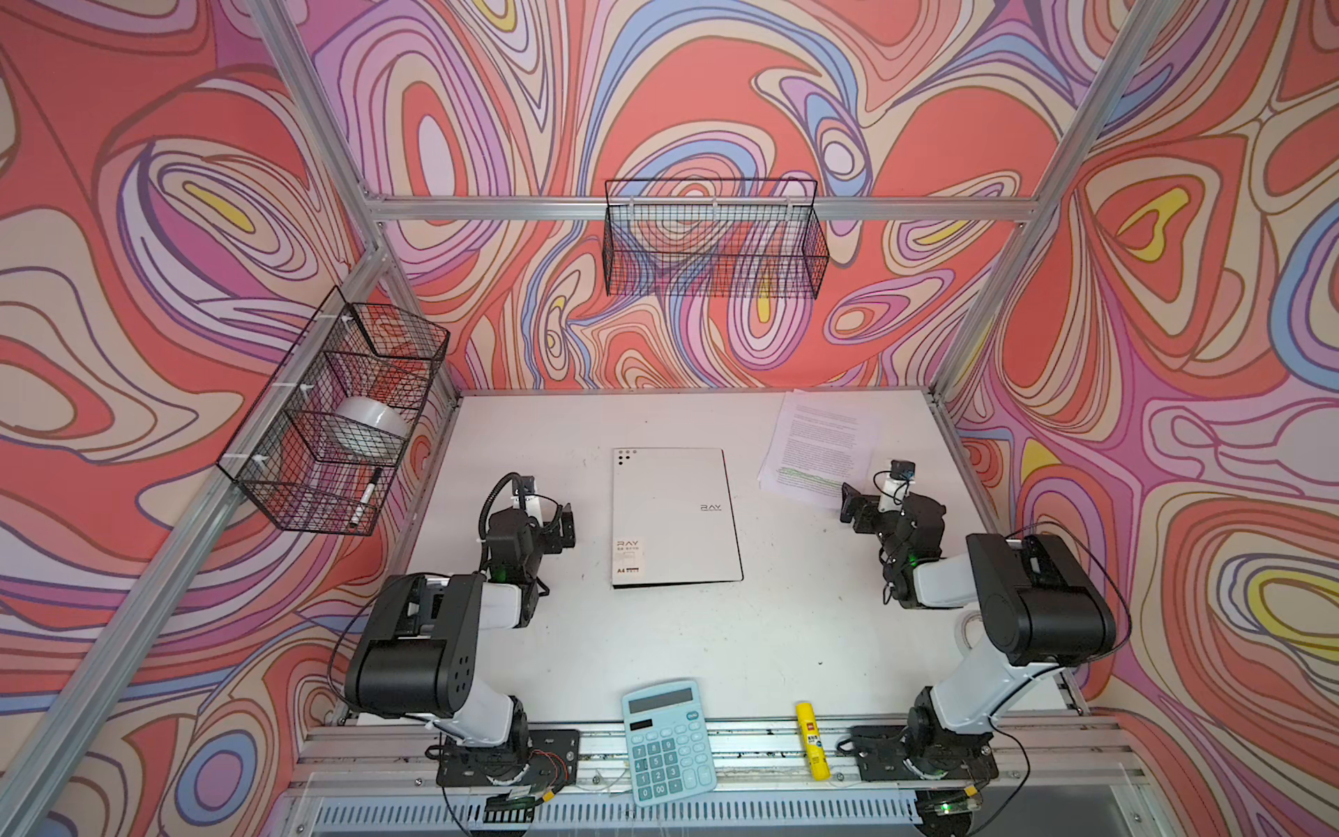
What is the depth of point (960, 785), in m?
0.733
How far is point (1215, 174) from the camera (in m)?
0.639
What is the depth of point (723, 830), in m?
0.694
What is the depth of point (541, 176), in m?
0.906
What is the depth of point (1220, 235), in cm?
63.1
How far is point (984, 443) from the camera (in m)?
1.109
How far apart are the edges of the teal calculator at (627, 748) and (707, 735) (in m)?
0.119
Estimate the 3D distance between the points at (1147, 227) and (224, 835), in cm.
145.7
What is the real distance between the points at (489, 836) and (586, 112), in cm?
108.6
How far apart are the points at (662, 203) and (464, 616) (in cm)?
74.6
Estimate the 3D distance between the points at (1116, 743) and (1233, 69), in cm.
92.5
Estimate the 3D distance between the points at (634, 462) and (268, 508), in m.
0.615
